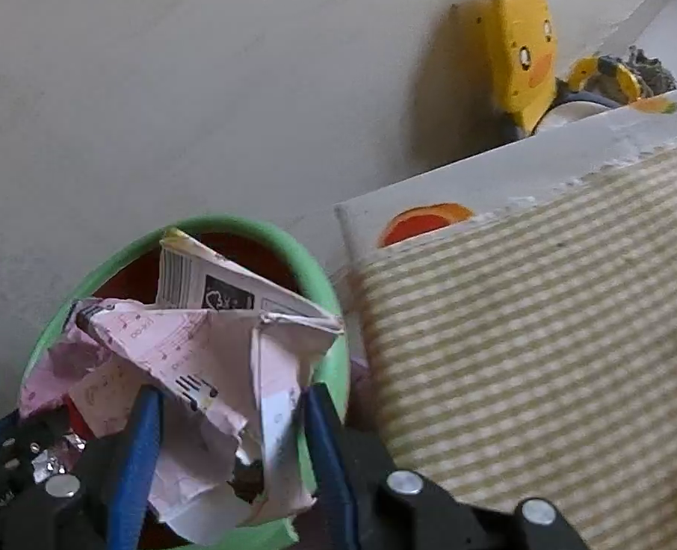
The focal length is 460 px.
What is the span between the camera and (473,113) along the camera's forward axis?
2.311 feet

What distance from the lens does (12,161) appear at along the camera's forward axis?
0.337 meters

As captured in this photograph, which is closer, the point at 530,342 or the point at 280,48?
the point at 530,342

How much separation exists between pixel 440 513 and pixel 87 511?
0.062m

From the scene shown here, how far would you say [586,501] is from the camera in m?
0.184

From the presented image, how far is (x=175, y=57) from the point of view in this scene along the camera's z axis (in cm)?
38.3

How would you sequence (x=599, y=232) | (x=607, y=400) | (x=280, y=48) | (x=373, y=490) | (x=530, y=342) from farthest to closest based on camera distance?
(x=280, y=48)
(x=599, y=232)
(x=530, y=342)
(x=607, y=400)
(x=373, y=490)

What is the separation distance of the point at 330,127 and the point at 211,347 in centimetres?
47.5

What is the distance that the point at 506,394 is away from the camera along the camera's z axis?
22.7 cm

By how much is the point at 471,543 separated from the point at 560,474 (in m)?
0.164

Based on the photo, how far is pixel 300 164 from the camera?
1.830 ft

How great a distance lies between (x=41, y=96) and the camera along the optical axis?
32.2cm

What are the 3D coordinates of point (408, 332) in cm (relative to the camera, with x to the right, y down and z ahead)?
(4.1, 3.2, 26.1)

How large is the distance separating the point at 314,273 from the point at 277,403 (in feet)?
0.477

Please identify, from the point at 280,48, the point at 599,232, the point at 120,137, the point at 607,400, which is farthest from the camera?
the point at 280,48

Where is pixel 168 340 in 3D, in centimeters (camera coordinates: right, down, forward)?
(-4.8, 1.9, 12.4)

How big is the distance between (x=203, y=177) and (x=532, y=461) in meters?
0.424

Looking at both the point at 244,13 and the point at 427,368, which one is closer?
the point at 427,368

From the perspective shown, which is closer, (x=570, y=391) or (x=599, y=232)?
(x=570, y=391)

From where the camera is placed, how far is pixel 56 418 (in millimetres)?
193

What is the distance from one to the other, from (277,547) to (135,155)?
1.243ft

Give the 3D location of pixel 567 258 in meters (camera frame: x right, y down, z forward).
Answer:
(0.141, -0.010, 0.256)

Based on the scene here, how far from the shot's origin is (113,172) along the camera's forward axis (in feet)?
1.354
